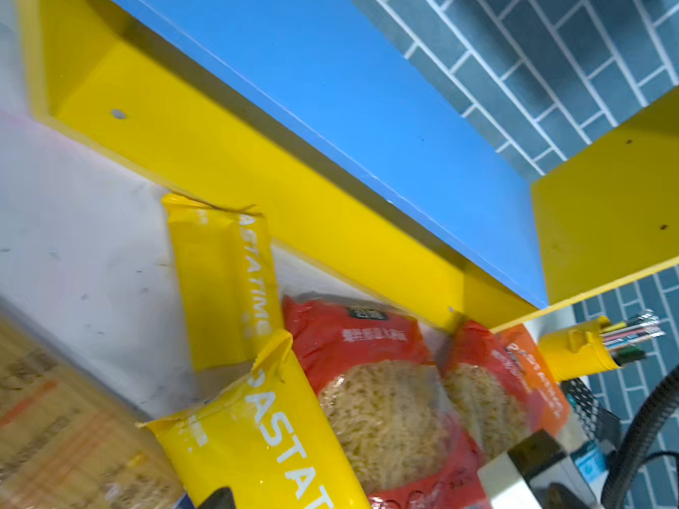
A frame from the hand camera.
<question>If the gripper moved a little to the right in this view, would it get closer to the yellow spaghetti pack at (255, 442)?
A) no
B) yes</question>
<answer>A</answer>
<question>If the yellow spaghetti pack were removed, would the number of items to the left of the gripper, from the camera's view, go down?
A) no
B) yes</question>
<answer>B</answer>
